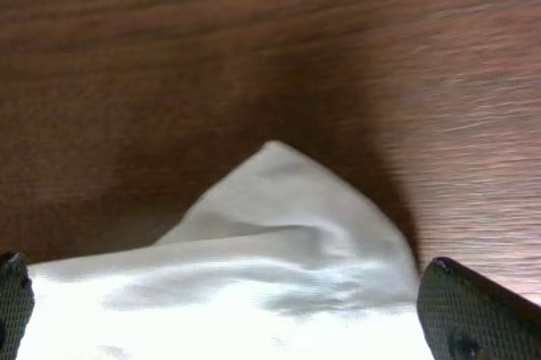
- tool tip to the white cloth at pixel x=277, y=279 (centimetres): 2
